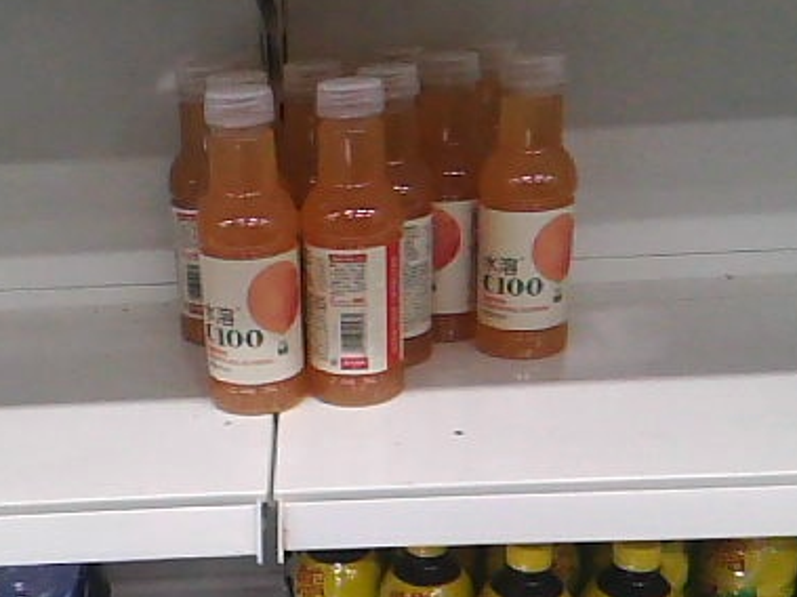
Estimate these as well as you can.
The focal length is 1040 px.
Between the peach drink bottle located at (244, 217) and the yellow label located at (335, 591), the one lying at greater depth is the yellow label.
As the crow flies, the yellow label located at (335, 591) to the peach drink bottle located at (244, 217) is 0.278 meters.
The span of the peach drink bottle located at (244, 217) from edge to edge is 0.058 meters.
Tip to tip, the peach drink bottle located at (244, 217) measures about 0.197 meters.
